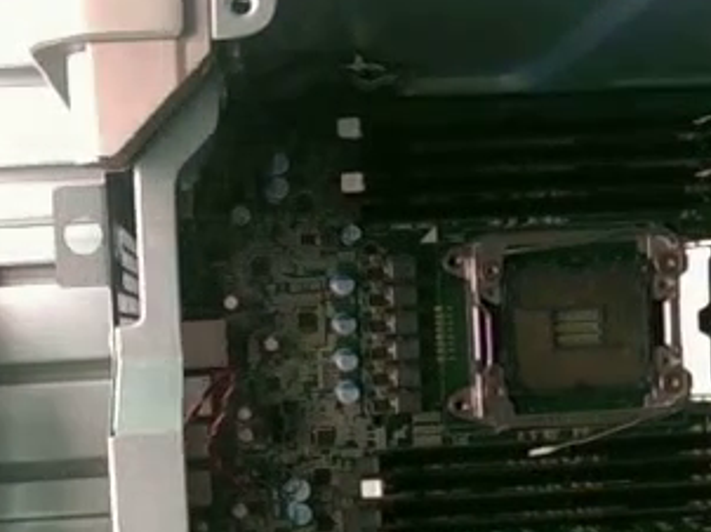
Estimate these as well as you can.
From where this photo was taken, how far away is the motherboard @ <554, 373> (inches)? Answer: 14.2 in
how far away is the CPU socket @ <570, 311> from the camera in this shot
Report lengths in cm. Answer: 36.0 cm
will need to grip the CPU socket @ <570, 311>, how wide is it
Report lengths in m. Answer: 0.083 m
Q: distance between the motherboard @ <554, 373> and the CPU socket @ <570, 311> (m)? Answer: 0.025 m
